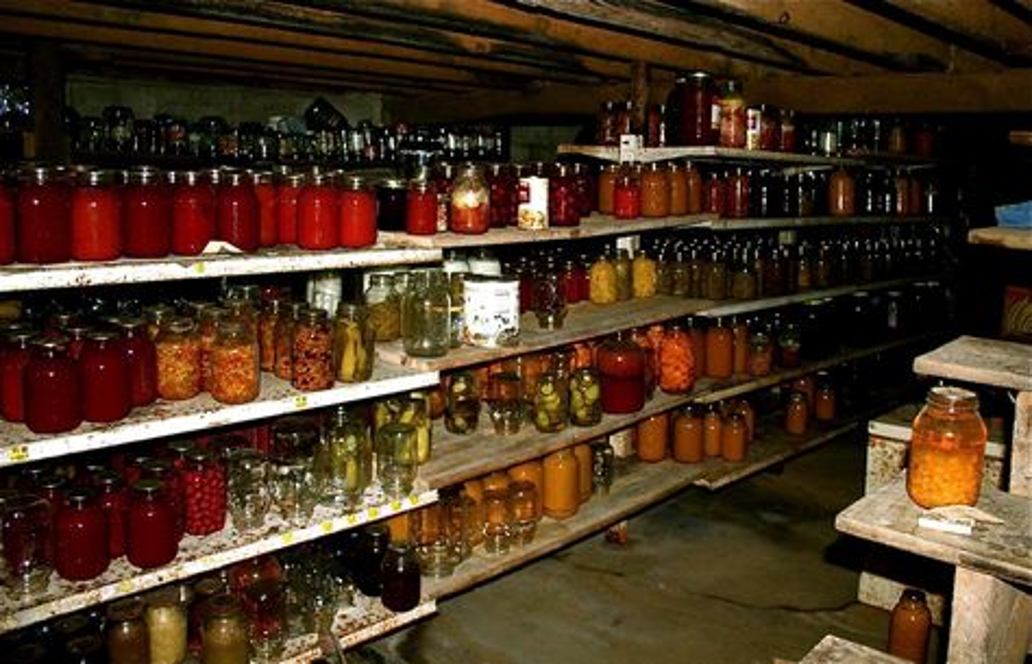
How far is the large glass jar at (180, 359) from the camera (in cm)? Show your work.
Edges: (175, 318), (180, 400)
Real size ≈ 24.7 cm
Apparent size = sqrt((180 - 175)^2 + (400 - 318)^2) = 82 px
Focal length ≈ 890 px
Distance = focal length * real size / apparent size = 890 * 24.7 / 82 = 268.1 cm
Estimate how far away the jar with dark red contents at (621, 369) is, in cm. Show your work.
Edges: (621, 333), (621, 414)
Real size ≈ 38.1 cm
Apparent size = 414 - 333 = 81 px
Distance = focal length * real size / apparent size = 890 * 38.1 / 81 = 418.6 cm
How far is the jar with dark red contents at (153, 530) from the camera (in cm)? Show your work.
Edges: (152, 480), (152, 569)
Real size ≈ 25.8 cm
Apparent size = 569 - 480 = 89 px
Distance = focal length * real size / apparent size = 890 * 25.8 / 89 = 258.0 cm
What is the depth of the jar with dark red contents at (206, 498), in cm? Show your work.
Edges: (199, 450), (207, 535)
Real size ≈ 26.6 cm
Apparent size = sqrt((207 - 199)^2 + (535 - 450)^2) = 85 px
Distance = focal length * real size / apparent size = 890 * 26.6 / 85 = 278.5 cm
